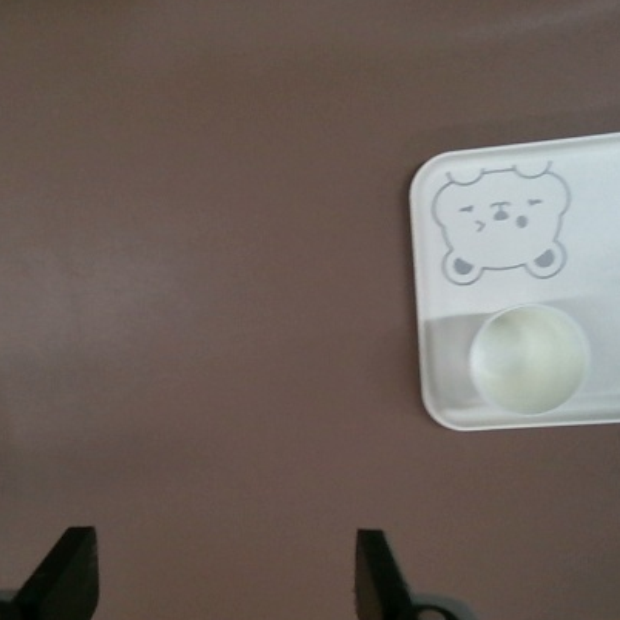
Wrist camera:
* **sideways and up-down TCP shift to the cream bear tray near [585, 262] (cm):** right: 26.1, up: 10.1
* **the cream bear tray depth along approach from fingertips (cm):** 30.9
